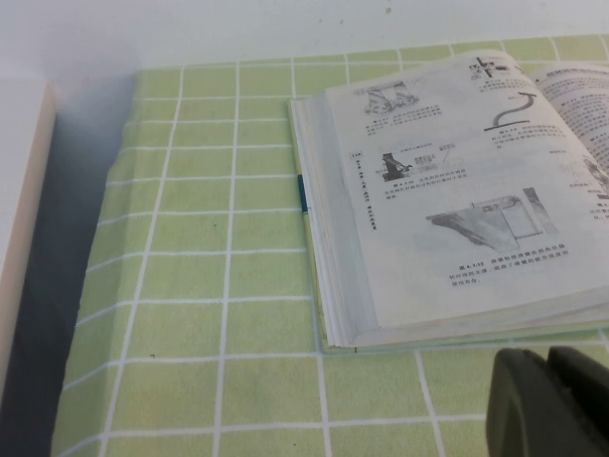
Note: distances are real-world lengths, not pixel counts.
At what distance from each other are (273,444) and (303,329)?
0.070 meters

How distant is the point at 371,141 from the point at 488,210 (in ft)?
0.402

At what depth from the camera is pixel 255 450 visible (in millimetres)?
276

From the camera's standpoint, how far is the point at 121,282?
36.3 centimetres

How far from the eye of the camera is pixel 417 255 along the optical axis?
0.350 metres

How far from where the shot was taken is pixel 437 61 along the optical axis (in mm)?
534

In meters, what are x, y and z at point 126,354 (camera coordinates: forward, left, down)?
(0.320, 0.094, 0.067)

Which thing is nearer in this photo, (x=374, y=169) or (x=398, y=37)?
(x=374, y=169)

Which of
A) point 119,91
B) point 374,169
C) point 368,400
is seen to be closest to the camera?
point 368,400

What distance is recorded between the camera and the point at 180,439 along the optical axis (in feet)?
0.921

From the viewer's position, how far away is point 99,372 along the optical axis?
1.035 feet

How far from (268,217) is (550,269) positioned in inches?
7.00

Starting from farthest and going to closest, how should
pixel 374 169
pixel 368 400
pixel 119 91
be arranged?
pixel 119 91 > pixel 374 169 > pixel 368 400

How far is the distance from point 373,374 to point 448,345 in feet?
0.145

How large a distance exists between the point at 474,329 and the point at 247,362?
11.8 cm

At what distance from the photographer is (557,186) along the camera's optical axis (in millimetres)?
368

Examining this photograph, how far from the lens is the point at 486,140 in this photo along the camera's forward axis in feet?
1.379

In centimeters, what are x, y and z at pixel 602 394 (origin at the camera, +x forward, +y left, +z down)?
(9.1, -4.4, 2.5)

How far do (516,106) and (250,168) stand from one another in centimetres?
20.0

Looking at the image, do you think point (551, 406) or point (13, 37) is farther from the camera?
point (13, 37)

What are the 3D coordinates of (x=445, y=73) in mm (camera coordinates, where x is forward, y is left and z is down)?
(512, -117, -129)

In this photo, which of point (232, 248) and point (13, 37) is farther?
point (13, 37)

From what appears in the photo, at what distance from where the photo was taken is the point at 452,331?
1.028 ft
